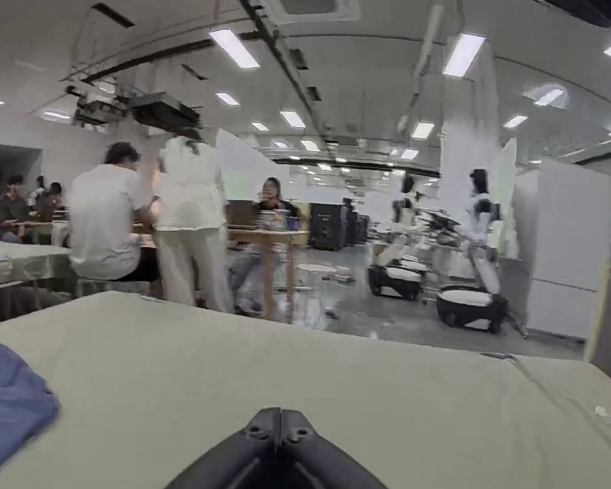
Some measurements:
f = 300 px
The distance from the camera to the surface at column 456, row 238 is 2.94 meters.
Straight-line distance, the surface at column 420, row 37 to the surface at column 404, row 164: 3.31 meters.
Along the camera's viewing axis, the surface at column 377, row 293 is 3.52 meters out.
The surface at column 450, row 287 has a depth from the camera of 2.78 meters.
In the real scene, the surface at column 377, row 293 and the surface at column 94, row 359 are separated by 3.30 meters, point to point.
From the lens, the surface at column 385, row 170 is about 7.36 meters away.
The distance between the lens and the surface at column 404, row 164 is 7.27 meters.
